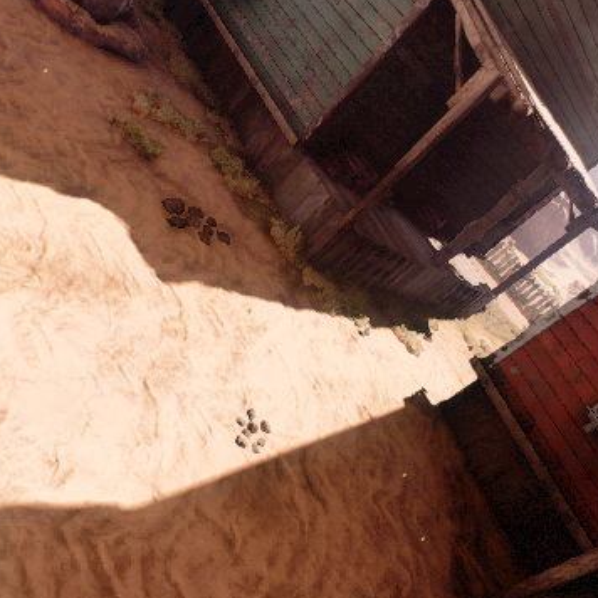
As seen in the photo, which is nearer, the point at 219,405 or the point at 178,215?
the point at 219,405

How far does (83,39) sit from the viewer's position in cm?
809

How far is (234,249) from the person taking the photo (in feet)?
22.7

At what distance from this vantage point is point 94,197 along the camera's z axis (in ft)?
18.1

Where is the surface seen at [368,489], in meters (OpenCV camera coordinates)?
(0.71, 1.95, 5.43)

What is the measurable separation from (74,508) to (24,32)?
21.0ft

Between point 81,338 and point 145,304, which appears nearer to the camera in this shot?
point 81,338

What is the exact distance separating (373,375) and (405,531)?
232 cm

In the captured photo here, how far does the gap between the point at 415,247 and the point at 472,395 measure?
309 centimetres

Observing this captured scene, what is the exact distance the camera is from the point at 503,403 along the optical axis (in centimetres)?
730

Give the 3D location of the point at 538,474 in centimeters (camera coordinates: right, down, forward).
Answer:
(301, 222, 673)

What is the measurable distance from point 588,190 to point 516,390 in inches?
163

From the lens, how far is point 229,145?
9567 millimetres

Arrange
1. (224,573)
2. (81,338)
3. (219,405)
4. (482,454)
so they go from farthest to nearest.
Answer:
(482,454) → (219,405) → (81,338) → (224,573)

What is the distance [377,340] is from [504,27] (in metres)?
5.36

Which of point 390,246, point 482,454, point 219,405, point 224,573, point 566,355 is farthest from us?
point 390,246

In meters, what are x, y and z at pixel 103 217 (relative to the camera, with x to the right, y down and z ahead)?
(-1.95, -0.81, 5.37)

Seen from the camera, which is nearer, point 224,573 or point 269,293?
point 224,573

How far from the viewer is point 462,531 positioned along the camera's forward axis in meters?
6.23

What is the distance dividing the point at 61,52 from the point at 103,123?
1440mm

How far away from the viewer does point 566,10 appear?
352 inches

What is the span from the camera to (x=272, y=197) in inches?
355

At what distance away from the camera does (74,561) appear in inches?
118
